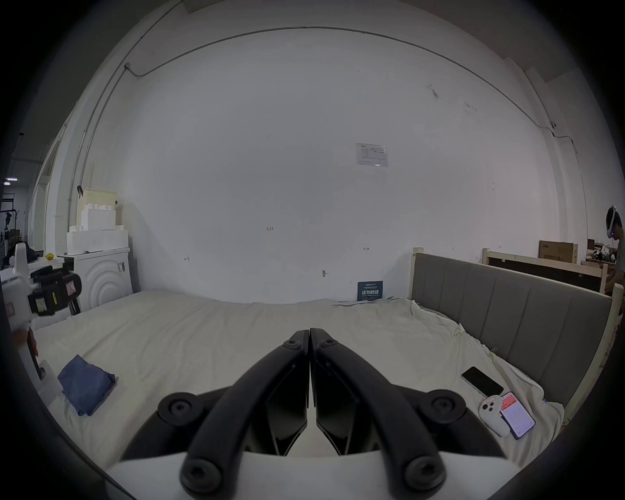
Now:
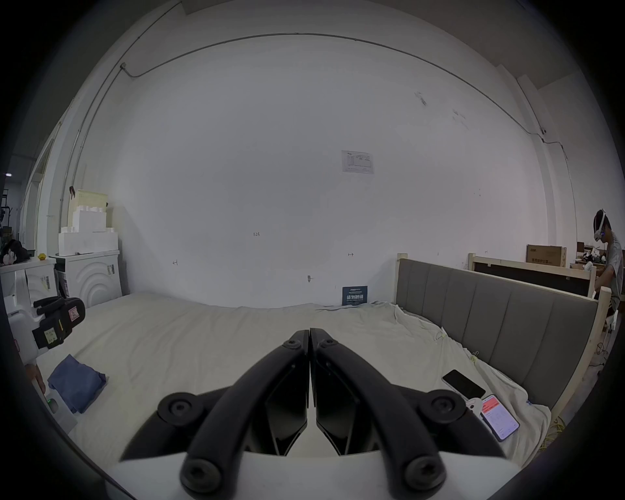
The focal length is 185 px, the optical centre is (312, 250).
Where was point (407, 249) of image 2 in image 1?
[423, 243]
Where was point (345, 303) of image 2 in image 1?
[360, 298]
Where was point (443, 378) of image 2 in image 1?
[463, 375]
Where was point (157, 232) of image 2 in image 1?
[168, 228]
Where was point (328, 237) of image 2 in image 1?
[343, 231]
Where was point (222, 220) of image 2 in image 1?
[234, 215]
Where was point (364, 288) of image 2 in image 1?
[380, 283]
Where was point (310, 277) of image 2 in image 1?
[325, 272]
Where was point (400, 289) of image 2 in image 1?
[416, 284]
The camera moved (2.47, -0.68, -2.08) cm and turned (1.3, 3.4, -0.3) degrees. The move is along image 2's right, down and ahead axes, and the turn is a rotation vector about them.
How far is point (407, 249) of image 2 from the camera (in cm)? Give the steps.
Match in image 1: (423, 243)
Lens distortion: too large to triangulate
Depth by eye ≈ 123.7 cm
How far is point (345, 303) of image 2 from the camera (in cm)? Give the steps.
Match in image 1: (360, 298)
Lens distortion: small
Corrected for the turn = (360, 298) rotated by (-1.3, -3.4, 0.3) degrees = (348, 302)
Disparity in x = 348 - 345 = 3 px, too small to triangulate
Depth by eye ≈ 121.9 cm
